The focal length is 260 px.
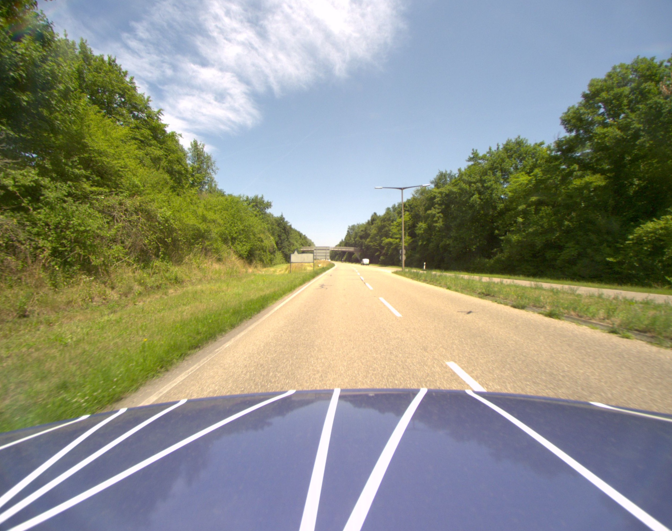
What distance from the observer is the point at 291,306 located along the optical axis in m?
9.14

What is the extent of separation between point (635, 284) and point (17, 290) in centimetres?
2810

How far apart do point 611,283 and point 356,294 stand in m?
18.3

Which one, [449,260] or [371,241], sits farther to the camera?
[371,241]

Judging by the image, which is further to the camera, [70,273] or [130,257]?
[130,257]

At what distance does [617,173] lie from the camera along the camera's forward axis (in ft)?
64.5

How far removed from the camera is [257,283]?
17505 mm

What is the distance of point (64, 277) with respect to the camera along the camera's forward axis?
8034 mm

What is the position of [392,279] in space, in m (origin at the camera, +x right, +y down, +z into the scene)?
(4.47, 1.08, 20.17)

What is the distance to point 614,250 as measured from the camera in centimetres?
1718

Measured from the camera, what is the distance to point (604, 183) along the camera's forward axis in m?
24.8

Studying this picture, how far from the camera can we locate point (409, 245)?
201 ft

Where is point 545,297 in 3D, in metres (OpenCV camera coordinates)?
(7.29, 1.12, 8.87)

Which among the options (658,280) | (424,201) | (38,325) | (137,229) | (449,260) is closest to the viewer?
(38,325)

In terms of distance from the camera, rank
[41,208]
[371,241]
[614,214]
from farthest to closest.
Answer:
[371,241]
[614,214]
[41,208]

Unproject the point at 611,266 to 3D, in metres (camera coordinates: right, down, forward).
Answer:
(18.59, 0.05, 17.13)

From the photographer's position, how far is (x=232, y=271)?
19267 millimetres

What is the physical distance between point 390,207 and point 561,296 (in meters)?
68.6

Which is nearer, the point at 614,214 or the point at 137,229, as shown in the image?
the point at 137,229

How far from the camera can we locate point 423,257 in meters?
49.0

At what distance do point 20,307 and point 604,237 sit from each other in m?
29.0

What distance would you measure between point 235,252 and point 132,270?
13.6m

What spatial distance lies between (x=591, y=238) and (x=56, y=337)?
90.7ft
